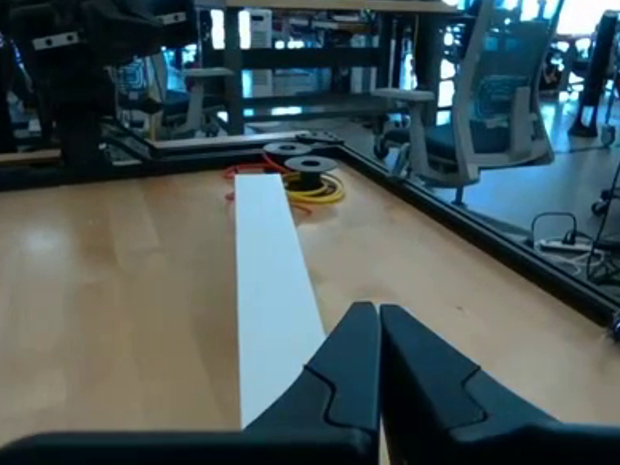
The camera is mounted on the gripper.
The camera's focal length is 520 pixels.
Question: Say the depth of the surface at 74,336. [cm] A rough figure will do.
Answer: The surface at 74,336 sits about 38 centimetres away.

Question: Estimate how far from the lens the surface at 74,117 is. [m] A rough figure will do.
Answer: Looks like 0.67 metres.

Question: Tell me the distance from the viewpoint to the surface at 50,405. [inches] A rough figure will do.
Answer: I'd estimate 13 inches.

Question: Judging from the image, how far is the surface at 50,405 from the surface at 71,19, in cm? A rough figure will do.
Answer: That's roughly 37 centimetres.

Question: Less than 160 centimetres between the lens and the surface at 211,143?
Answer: yes

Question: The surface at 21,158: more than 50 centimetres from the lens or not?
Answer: yes

